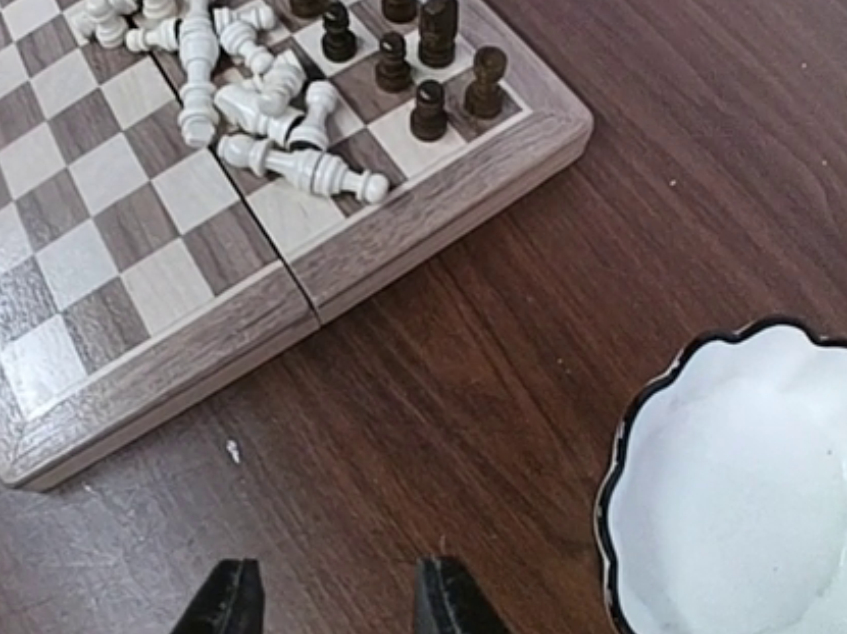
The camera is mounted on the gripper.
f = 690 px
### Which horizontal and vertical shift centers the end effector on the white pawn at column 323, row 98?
Left 0.3 cm, up 2.1 cm

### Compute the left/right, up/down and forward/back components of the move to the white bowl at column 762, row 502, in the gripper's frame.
Right 16.8 cm, down 10.1 cm, forward 9.4 cm

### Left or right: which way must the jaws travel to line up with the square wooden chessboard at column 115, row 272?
Left

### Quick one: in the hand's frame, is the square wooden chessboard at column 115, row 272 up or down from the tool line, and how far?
Down 3.9 cm

